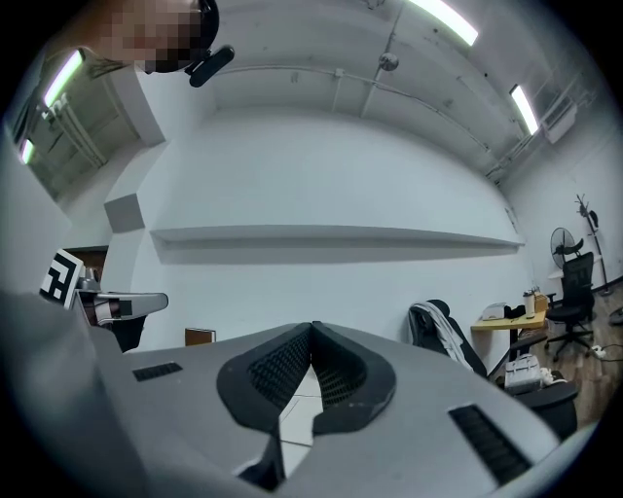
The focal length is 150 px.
[INFO] the spot at pixel (348, 251) depth estimate (inches): 33.0
[INFO] distance from camera to the spot at pixel (357, 307) (inches): 28.6
[INFO] farther one between the spot at pixel (246, 287) and the spot at pixel (331, 113): spot at pixel (331, 113)
[INFO] Euclidean distance the spot at pixel (331, 113) to the spot at pixel (270, 245) (inches): 62.9
[INFO] closest between the spot at pixel (270, 245) and the spot at pixel (238, 307): spot at pixel (238, 307)
[INFO] distance between the spot at pixel (246, 287) and the spot at pixel (307, 124) (inches): 55.3
[INFO] distance from the spot at pixel (348, 251) to the spot at pixel (238, 307) (inches): 25.9
